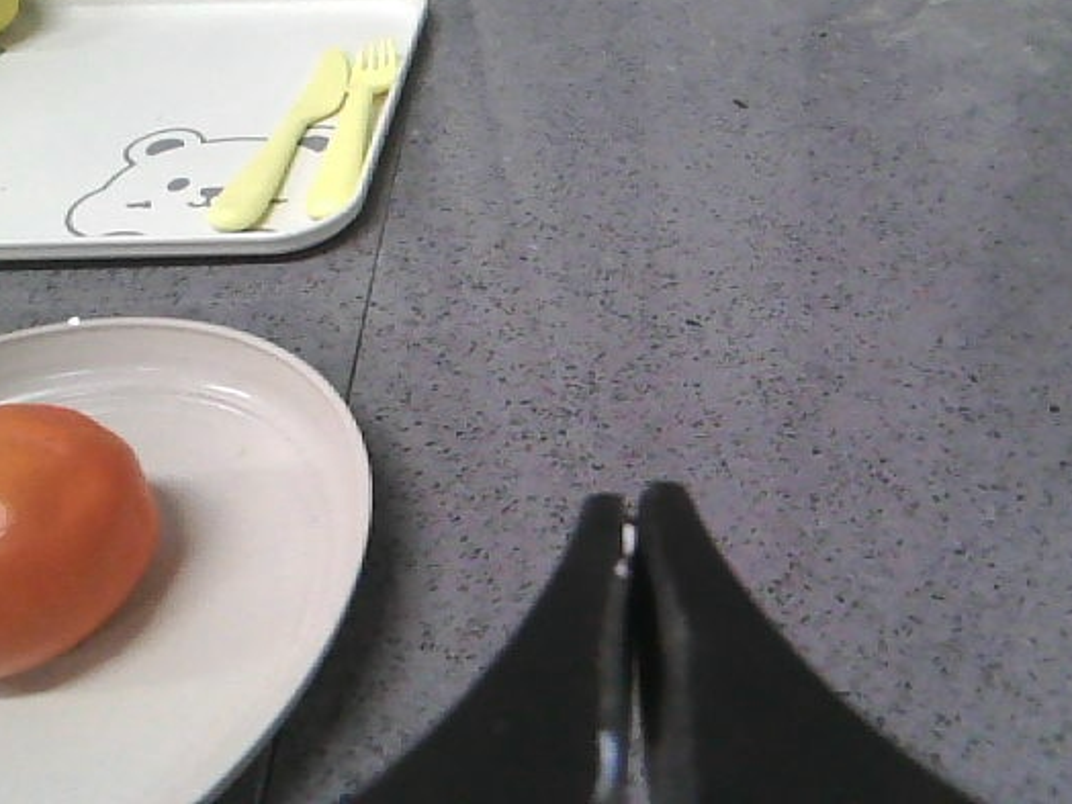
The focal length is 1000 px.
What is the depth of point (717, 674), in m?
0.076
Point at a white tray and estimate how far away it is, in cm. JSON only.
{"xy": [127, 99], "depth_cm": 51.5}
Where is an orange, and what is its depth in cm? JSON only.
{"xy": [68, 508], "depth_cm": 25.0}
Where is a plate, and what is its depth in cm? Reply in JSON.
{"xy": [154, 712], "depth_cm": 26.1}
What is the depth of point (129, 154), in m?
0.472
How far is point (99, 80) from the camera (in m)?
0.532
